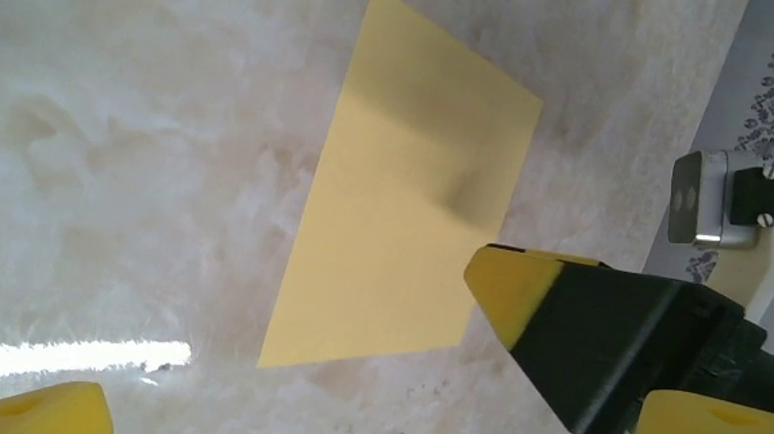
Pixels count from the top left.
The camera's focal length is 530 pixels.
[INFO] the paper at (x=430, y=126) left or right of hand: right
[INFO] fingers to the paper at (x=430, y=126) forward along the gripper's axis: 22.3 cm
